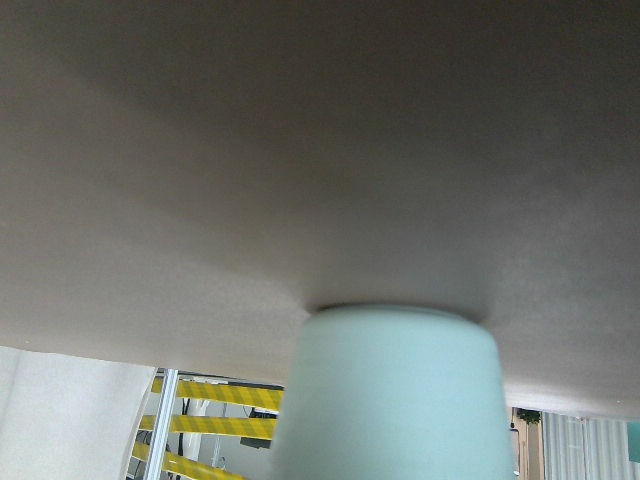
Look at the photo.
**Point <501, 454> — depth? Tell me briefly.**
0.105 meters, roughly.

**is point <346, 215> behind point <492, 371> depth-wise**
No.

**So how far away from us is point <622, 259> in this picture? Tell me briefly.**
Looks like 0.073 meters.

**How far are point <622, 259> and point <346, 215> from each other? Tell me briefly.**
Around 0.044 meters.

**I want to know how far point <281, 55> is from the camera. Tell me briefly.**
Looks like 0.037 meters.

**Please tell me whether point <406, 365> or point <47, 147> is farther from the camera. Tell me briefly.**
Point <406, 365> is farther.

